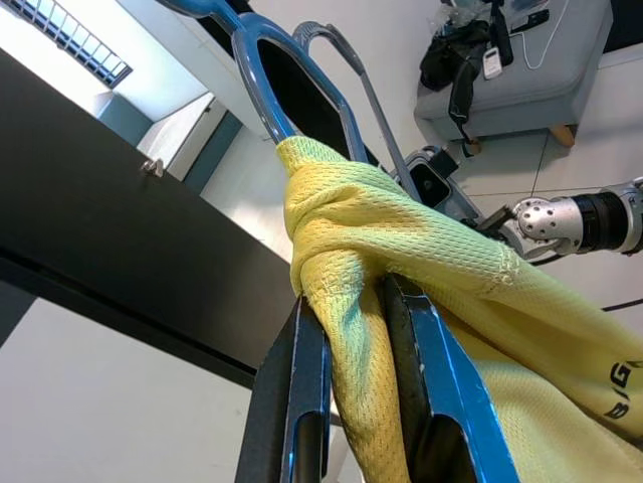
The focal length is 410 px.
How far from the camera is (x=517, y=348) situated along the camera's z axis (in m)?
0.120

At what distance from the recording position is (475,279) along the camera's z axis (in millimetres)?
106

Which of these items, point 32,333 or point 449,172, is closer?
point 449,172

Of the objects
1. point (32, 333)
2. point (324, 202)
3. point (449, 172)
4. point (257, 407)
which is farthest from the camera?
point (32, 333)

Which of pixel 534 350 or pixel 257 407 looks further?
pixel 534 350

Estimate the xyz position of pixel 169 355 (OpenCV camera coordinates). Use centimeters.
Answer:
(-35.8, 26.6, 93.2)

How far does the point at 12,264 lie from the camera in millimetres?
793

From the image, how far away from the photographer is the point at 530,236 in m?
0.430

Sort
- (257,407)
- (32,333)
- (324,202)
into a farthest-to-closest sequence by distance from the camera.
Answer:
(32,333) > (324,202) > (257,407)

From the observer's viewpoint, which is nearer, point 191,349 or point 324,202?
point 324,202

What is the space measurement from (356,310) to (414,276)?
0.060 ft

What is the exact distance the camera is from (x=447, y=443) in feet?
0.214

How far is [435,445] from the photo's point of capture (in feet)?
0.219

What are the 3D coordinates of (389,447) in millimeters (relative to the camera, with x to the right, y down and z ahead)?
(12, 38, 75)

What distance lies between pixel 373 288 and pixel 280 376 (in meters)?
0.030

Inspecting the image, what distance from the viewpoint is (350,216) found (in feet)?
0.302

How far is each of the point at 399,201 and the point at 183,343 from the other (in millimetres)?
965

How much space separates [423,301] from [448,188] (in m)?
0.298

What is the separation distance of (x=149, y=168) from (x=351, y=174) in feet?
3.363

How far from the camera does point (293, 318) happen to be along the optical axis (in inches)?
3.20

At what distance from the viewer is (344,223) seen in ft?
0.304

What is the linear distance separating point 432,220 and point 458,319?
2.8cm

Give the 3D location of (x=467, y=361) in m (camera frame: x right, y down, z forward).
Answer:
(0.026, 0.022, 0.075)
